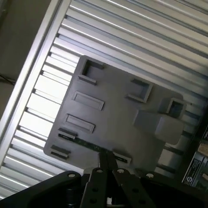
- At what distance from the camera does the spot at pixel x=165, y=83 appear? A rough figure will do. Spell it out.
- Thirty-five centimetres.
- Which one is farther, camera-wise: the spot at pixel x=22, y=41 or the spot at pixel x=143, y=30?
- The spot at pixel x=22, y=41.
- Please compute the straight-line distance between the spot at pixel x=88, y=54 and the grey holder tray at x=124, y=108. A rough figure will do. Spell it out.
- Thirteen centimetres.
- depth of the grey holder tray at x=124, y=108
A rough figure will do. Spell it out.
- Thirty-three centimetres.
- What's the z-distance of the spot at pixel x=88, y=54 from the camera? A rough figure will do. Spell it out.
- Thirty-four centimetres.
